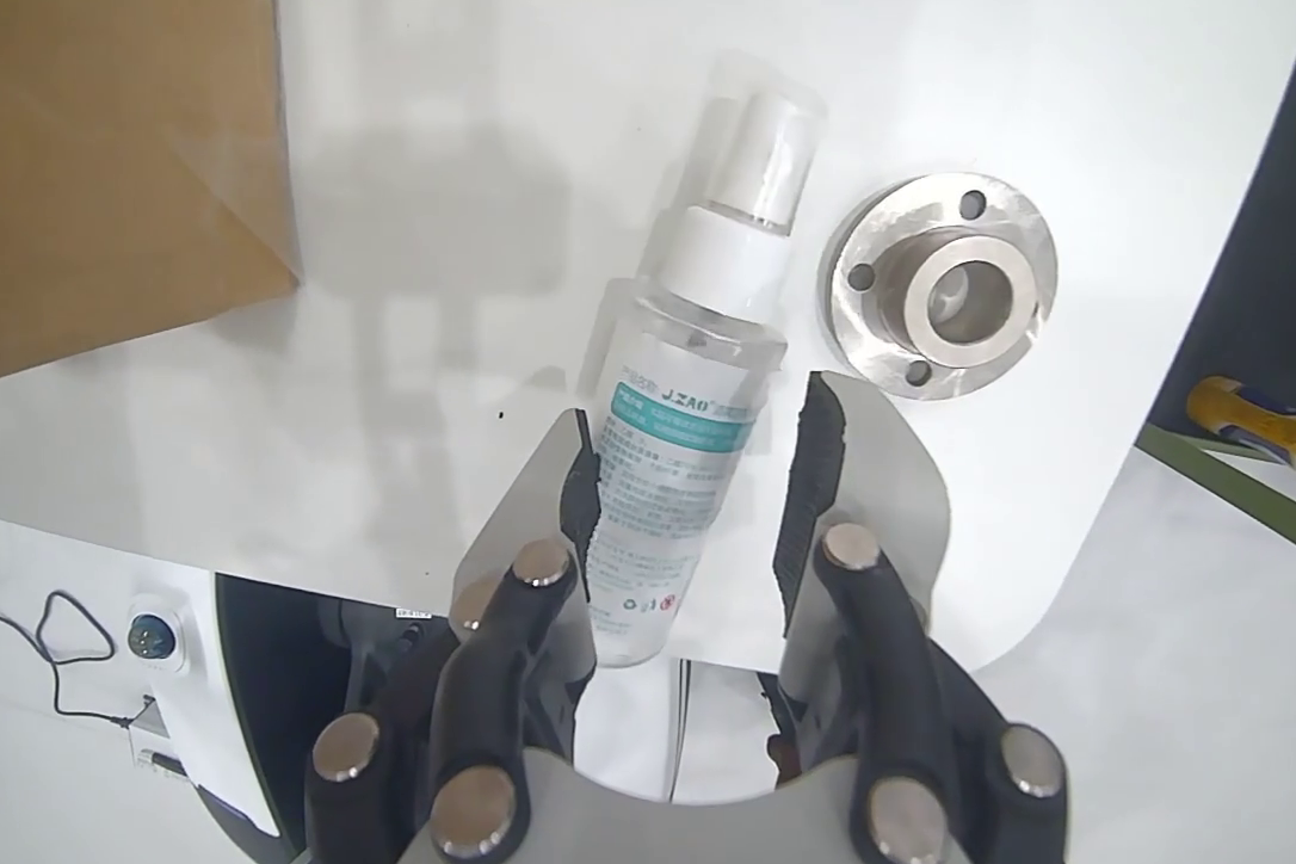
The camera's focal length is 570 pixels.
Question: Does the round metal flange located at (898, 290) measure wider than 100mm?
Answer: No.

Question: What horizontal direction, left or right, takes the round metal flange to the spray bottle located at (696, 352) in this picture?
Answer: left

